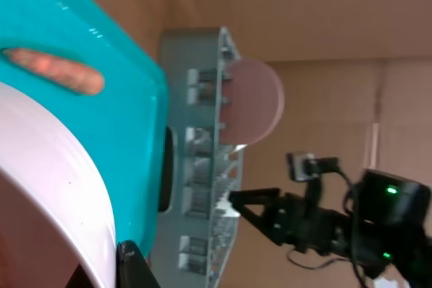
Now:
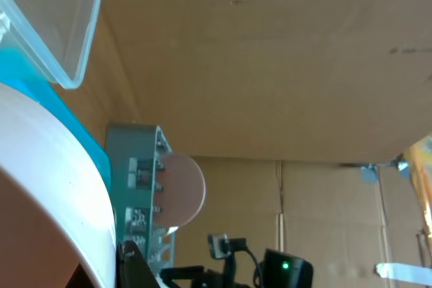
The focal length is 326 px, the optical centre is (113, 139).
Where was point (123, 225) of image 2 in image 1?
[184, 146]
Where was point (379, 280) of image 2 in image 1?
out of view
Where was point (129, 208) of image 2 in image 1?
[190, 127]
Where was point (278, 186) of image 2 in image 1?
[375, 90]
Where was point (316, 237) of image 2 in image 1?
[422, 149]
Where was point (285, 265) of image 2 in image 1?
[391, 189]
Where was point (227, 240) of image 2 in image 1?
[313, 160]
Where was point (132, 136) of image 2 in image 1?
[191, 42]
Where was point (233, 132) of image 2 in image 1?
[320, 27]
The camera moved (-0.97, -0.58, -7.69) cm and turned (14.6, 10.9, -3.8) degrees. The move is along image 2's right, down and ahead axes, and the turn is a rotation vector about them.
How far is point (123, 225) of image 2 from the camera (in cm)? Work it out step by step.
Same point in image 1: (184, 146)
Lens distortion: small
Without the rotation = (184, 146) rotated by (-14.6, -10.9, 3.8) degrees = (119, 233)
Shift in y = 233 - 225 = 8 px, too small to triangulate
Depth by eye ~ 61.9 cm
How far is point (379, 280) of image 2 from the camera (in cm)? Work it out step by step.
Same point in image 1: out of view, so can't triangulate
Depth by eye ~ 98.8 cm
